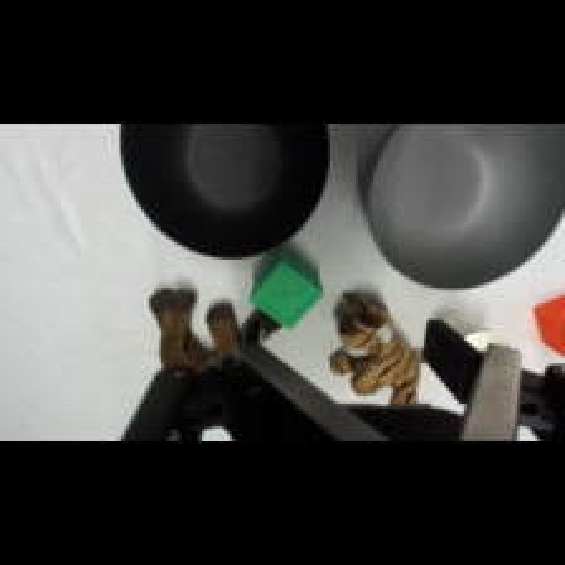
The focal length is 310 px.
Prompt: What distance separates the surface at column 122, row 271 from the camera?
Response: Depth: 353mm.

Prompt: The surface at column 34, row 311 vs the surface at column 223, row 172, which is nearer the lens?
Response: Closer: the surface at column 223, row 172

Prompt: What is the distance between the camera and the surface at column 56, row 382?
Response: 408mm, roughly.

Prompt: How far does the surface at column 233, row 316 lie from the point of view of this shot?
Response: Maybe 363mm.

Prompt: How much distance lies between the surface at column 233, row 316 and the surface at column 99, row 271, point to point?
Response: roughly 162mm

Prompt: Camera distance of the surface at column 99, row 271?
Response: Depth: 353mm.

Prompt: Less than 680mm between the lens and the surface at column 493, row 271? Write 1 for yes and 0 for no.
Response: 1

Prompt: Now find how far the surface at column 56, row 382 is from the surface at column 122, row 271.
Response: The distance is about 195mm.

